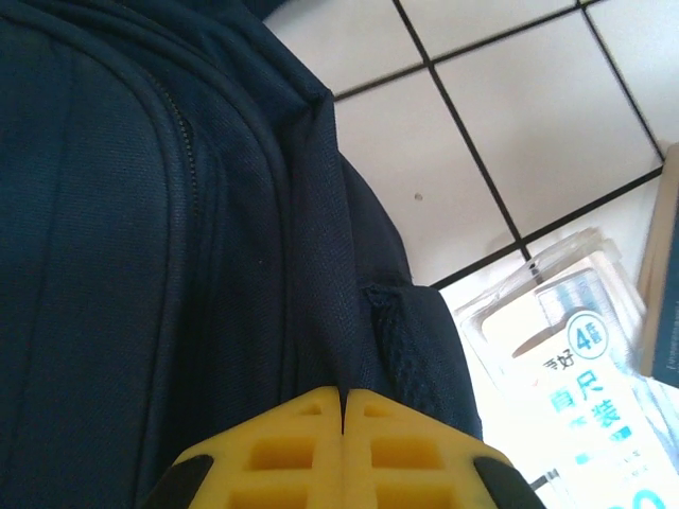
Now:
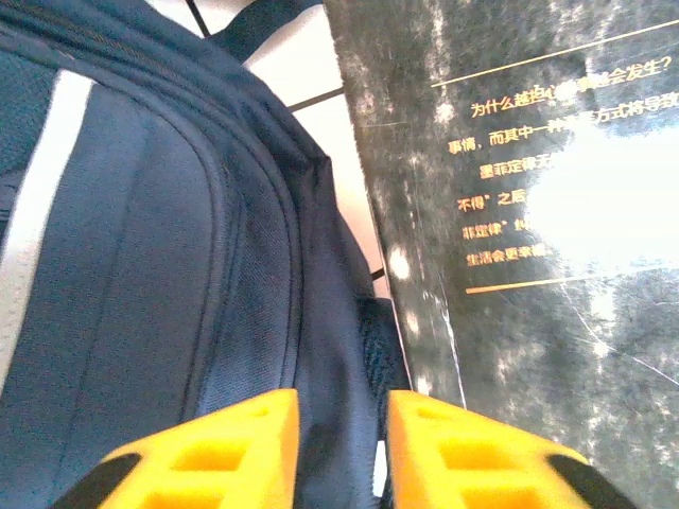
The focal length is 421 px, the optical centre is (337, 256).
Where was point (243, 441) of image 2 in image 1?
on the gripper
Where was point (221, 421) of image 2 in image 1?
on the gripper
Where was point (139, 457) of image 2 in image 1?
on the gripper
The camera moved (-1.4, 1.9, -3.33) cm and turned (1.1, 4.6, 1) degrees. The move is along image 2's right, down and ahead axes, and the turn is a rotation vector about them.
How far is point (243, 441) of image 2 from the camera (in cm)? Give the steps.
In image 1: it moves with the camera, so can't triangulate
Depth: about 7.1 cm
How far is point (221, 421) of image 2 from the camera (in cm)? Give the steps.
In image 1: it moves with the camera, so can't triangulate
Depth: about 7.5 cm
